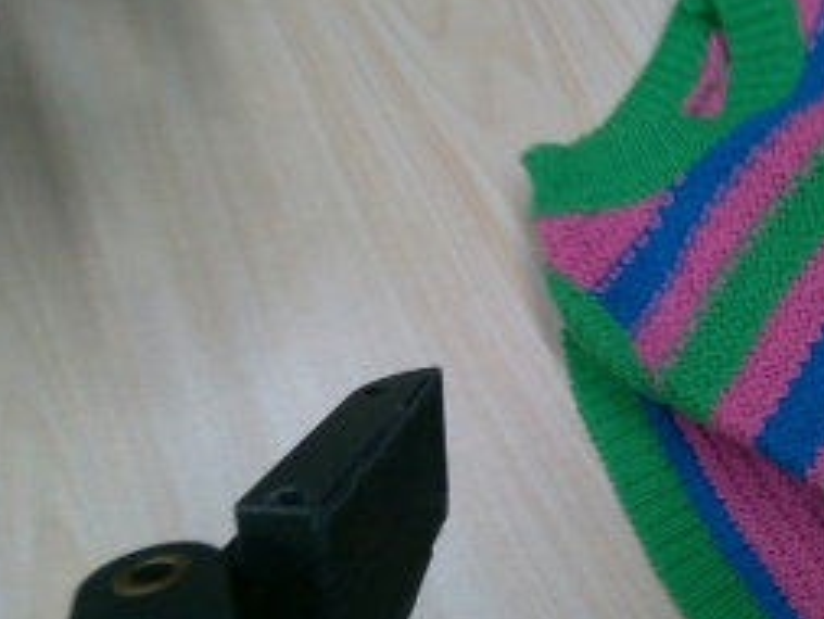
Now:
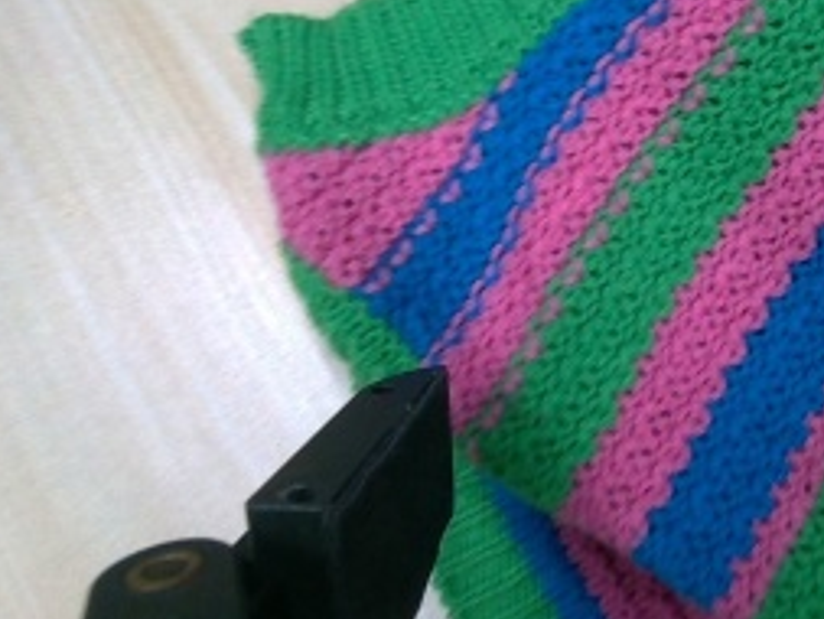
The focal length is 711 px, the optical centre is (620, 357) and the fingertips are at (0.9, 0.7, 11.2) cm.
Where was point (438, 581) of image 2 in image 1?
[617, 487]
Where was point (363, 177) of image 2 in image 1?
[594, 230]
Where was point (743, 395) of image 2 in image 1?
[821, 358]
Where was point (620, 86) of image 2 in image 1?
[747, 181]
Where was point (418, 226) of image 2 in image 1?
[625, 259]
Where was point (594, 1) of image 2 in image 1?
[732, 136]
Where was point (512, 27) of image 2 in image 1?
[684, 149]
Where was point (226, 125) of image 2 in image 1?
[493, 209]
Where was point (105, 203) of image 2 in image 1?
[415, 251]
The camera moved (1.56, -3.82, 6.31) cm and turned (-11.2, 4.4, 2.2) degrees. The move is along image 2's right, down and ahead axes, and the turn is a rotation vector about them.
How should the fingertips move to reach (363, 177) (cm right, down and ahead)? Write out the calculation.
Same point in image 1: (594, 230)
Lens distortion: small
Corrected for the turn = (594, 230) rotated by (11.2, -4.4, -2.2) degrees = (528, 80)
Shift in x = 528 - 363 = 165 px
Pixels from centre = 528 - 620 = -92 px
Depth = (focal length * move right - pixels from centre * move ahead) / shift = (711 * 1.56 - (-92) * 6.31) / 165 = (1109.16 - (-580.52)) / 165 = 1689.68 / 165 = 10.2 cm
Right of the camera = (x - centre x) * depth / focal length = (363 - 620) * 10.2 / 711 = -3.7 cm
Down from the camera = (y - centre y) * depth / focal length = (177 - 357) * 10.2 / 711 = -2.6 cm
From the fingertips = (right, down, depth) - fingertips = (-3.7, -2.6, 10.2) - (0.9, 0.7, 11.2) = (-4.6, -3.3, -1.0) cm
Would closing now pinch that exact spot? no
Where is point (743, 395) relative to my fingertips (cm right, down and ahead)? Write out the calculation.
Same point in image 1: (821, 358)
Lens distortion: small
Corrected for the turn = (821, 358) rotated by (11.2, -4.4, -2.2) degrees = (764, 212)
Shift in y = 212 - 395 = -183 px
Pixels from centre = 212 - 357 = -145 px
Depth = (focal length * move down - pixels from centre * move ahead) / shift = (711 * (-3.82) - (-145) * 6.31) / (-183) = (-2716.02 - (-914.95)) / (-183) = -1801.07 / (-183) = 9.8 cm
Right of the camera = (x - centre x) * depth / focal length = (743 - 620) * 9.8 / 711 = 1.7 cm
Down from the camera = (y - centre y) * depth / focal length = (395 - 357) * 9.8 / 711 = 0.5 cm
From the fingertips = (right, down, depth) - fingertips = (1.7, 0.5, 9.8) - (0.9, 0.7, 11.2) = (0.8, -0.2, -1.4) cm
Would closing now pinch that exact spot? yes
